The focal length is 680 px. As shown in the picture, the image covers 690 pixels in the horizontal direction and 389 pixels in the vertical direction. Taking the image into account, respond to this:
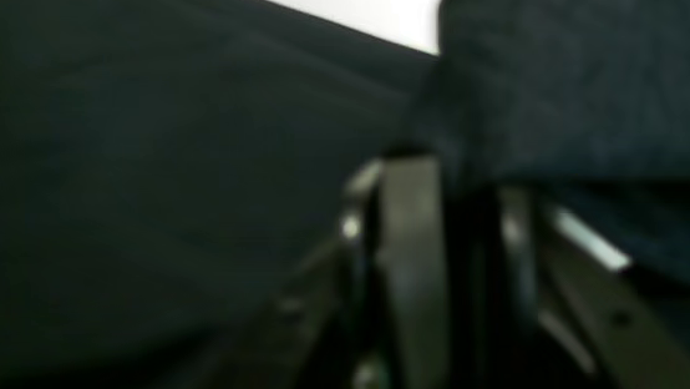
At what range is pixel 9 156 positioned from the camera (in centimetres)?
26.8

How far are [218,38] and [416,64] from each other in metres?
0.073

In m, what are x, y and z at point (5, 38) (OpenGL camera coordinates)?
(-0.128, 0.059, -0.296)

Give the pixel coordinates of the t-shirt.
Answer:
(684, 62)

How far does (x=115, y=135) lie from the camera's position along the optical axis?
257 millimetres

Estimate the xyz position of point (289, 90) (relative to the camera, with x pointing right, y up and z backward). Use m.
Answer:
(-0.017, 0.034, -0.242)

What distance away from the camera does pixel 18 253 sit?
250 millimetres

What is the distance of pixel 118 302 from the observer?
0.758ft

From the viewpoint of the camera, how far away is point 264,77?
0.811 feet

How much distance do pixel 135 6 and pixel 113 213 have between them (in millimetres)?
89

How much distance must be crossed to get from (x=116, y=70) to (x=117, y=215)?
56mm

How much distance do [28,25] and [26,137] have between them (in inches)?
2.14

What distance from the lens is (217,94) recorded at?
0.820 ft

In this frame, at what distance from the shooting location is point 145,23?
27.8 centimetres

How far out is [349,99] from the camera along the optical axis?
0.769 feet
